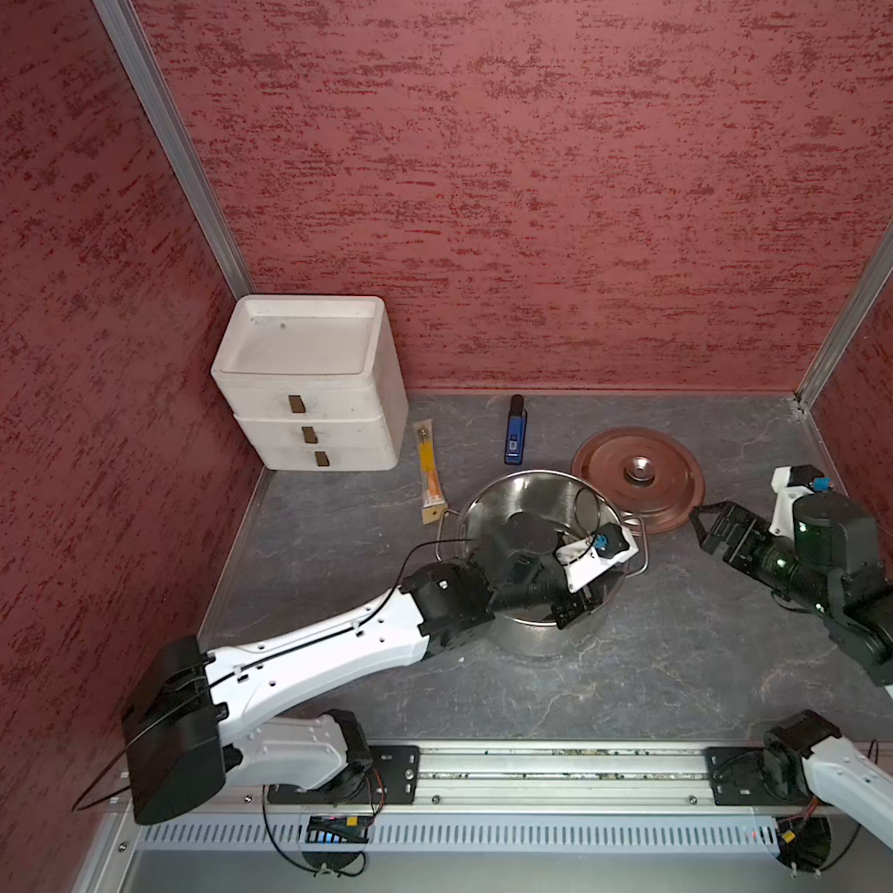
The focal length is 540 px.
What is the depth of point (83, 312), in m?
0.68
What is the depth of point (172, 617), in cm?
85.7
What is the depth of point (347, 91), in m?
0.80
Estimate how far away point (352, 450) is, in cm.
104.8
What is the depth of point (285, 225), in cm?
96.0
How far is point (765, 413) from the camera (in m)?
1.21
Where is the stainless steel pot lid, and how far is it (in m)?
(653, 474), 1.068 m
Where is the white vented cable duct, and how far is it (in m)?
(260, 831), 0.710 m
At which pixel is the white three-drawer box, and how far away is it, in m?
(310, 382), 0.914 m
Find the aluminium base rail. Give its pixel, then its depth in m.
(456, 778), 0.765 m
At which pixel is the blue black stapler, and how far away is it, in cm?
(518, 415), 113.3 cm
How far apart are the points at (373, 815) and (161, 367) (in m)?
0.72
